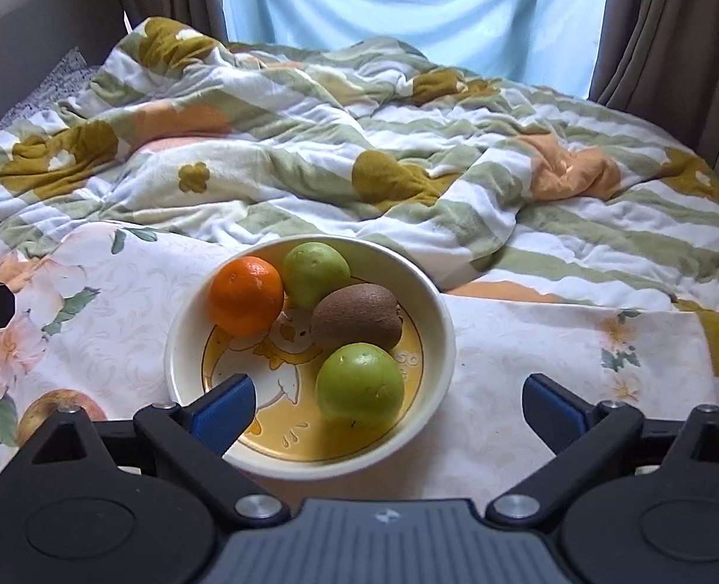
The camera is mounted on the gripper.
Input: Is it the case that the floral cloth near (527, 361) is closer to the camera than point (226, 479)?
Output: No.
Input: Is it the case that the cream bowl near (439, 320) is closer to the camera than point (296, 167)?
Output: Yes.
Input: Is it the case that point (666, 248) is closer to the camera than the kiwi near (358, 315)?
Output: No.
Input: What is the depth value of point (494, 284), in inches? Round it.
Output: 22 in.
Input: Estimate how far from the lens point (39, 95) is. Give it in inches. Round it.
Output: 37 in.
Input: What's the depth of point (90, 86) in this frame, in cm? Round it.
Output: 90 cm.
